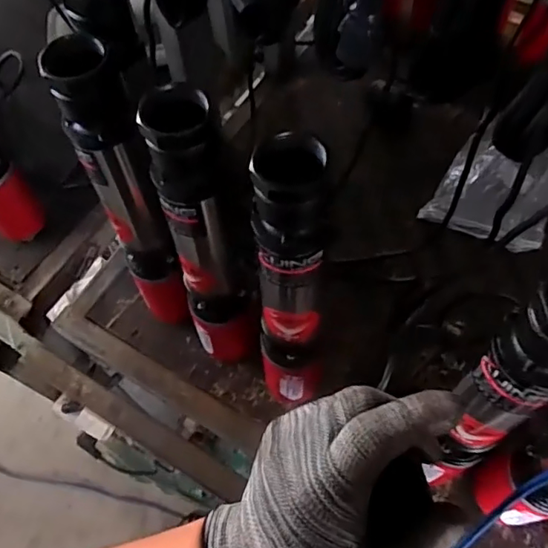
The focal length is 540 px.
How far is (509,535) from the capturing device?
0.649m

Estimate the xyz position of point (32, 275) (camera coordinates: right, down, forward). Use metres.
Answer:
(-0.376, 0.003, 0.839)

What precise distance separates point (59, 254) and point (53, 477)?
33.78 inches

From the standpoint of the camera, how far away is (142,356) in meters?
0.788

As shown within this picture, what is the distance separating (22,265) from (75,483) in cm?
82.5

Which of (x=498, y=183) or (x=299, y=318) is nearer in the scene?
(x=299, y=318)

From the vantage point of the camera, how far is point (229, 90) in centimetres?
103.7

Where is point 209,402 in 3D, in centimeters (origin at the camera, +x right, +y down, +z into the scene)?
(-8.9, 17.8, 74.9)

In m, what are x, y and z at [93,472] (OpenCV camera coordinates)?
(-0.481, 0.530, 1.441)

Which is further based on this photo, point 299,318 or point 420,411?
point 299,318

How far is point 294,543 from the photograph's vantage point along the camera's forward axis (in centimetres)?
26.1

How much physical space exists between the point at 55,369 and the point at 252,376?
279mm

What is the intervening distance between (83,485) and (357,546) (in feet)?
4.455

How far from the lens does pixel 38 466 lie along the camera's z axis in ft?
4.759

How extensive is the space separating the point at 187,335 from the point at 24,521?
96.8 centimetres

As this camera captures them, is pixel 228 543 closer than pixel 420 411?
No

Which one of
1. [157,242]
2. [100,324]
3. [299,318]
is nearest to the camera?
[299,318]

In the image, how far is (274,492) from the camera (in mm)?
268

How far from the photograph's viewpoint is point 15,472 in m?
1.442

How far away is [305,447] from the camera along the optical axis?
270 mm

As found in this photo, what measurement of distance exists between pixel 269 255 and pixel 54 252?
0.557m

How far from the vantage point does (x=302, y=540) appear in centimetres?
25.9

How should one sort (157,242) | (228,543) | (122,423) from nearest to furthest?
(228,543), (157,242), (122,423)
